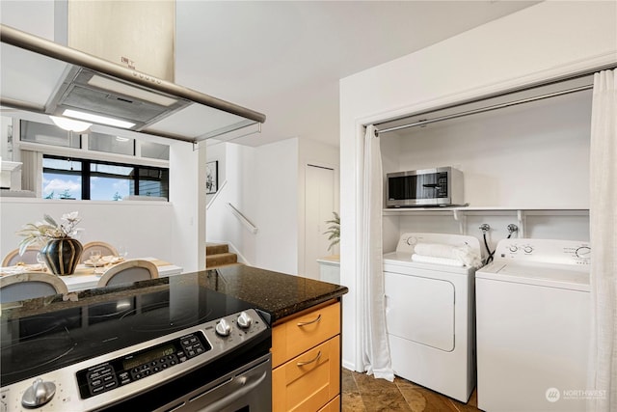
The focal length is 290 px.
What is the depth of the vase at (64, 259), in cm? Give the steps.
Opposite edges: (40, 252), (82, 252)
Actual size ≈ 32.1 cm
Apparent size = 82 - 40 = 42 px
Distance = focal length × actual size / apparent size = 290 × 32.1 / 42 = 221.6 cm
